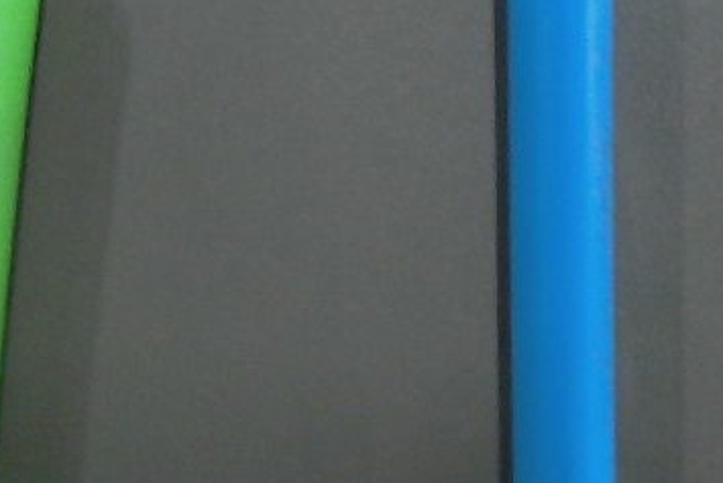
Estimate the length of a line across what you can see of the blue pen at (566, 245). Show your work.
True span ~ 1.5 cm
Edges: (511, 245), (611, 245)
Span in pixels = 611 - 511 = 100 px
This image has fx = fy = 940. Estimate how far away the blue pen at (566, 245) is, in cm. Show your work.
Depth = focal length * true span / span in pixels = 940 * 1.5 / 100 = 14.1 cm
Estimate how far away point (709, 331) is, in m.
0.151
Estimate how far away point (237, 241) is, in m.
0.150
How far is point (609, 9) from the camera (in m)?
0.139
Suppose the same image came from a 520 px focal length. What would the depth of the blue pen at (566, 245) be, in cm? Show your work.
Depth = focal length * true span / span in pixels = 520 * 1.5 / 100 = 7.8 cm
